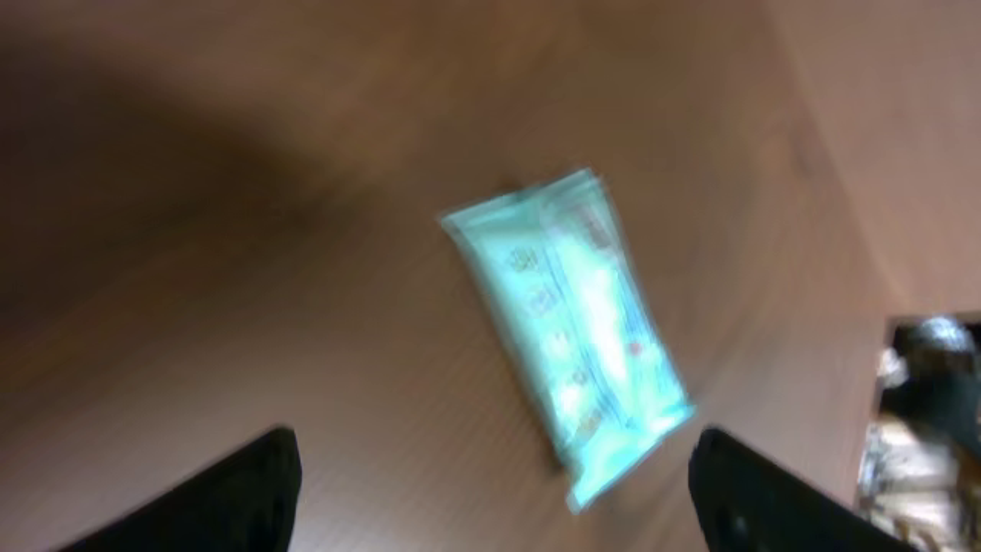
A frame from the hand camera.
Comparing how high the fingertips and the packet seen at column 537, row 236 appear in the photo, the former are lower.
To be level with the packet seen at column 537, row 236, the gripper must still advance 146 mm.
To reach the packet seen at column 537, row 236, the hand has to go right.
